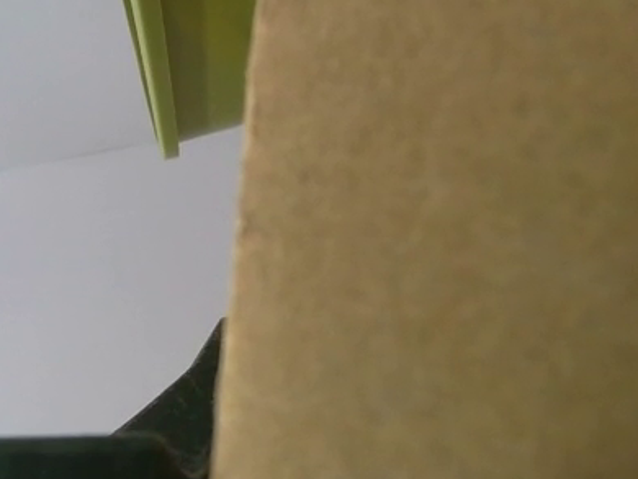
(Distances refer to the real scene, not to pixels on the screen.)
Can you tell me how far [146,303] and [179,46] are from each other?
21.37 inches

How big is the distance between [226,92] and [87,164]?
21.93 inches

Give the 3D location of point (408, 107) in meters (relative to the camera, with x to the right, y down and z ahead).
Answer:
(0.008, -0.012, 0.062)

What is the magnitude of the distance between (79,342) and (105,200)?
0.627 ft

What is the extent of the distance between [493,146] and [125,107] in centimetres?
77.5

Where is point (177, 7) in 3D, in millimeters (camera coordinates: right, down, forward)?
(-60, -99, 271)

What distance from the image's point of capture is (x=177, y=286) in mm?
801

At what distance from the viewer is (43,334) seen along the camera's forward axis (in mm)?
756

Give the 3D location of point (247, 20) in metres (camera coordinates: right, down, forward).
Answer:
(-0.034, -0.103, 0.302)

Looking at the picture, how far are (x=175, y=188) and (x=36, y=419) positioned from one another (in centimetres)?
33.7

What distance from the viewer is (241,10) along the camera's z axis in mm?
294

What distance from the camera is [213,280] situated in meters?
0.81

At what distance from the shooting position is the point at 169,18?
10.80 inches

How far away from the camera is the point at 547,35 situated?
0.196 ft

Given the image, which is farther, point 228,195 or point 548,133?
point 228,195

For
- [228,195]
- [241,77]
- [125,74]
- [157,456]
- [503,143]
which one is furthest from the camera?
[228,195]

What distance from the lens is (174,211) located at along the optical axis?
836 mm

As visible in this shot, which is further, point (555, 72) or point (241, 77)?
point (241, 77)

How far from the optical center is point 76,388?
29.15 inches

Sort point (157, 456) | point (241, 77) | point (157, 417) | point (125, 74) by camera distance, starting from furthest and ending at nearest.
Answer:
point (125, 74)
point (241, 77)
point (157, 417)
point (157, 456)

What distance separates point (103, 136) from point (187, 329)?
0.897ft

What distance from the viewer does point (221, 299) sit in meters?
0.80

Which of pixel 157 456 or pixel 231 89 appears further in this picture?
pixel 231 89
